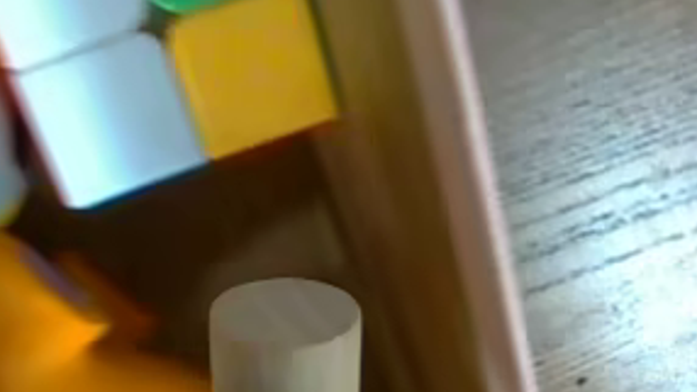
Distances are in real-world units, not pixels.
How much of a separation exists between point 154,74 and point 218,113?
0.012 metres

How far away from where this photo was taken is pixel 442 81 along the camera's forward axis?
94 millimetres

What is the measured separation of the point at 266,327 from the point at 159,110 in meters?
0.062

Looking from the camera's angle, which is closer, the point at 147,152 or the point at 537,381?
the point at 147,152

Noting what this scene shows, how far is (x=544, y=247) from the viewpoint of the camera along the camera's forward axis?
0.219 m

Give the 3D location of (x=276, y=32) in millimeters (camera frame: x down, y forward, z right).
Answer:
(-27, 130, -12)

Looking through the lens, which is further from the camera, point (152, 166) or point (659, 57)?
point (659, 57)

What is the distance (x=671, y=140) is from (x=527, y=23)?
5.5 centimetres

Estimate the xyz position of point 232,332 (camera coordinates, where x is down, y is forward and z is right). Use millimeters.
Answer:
(14, 77, -12)

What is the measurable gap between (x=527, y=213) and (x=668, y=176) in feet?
0.139

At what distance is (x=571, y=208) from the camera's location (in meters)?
0.218

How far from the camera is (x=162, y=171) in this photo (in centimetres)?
13.1

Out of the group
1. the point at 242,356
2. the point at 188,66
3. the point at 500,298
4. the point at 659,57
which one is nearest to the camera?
the point at 242,356

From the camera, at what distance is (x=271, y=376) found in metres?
0.077

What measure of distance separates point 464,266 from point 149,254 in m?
0.104

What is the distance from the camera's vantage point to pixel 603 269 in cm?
22.6

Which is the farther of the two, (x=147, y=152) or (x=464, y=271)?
(x=147, y=152)

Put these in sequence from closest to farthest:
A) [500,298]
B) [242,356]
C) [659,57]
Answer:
[242,356]
[500,298]
[659,57]

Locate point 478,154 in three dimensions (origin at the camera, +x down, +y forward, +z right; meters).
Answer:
(-0.005, 0.096, 0.015)

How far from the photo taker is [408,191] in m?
0.120

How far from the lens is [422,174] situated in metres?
0.108

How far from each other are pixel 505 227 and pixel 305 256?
2.17 inches

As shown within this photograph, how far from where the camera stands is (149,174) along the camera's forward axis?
13.1 centimetres
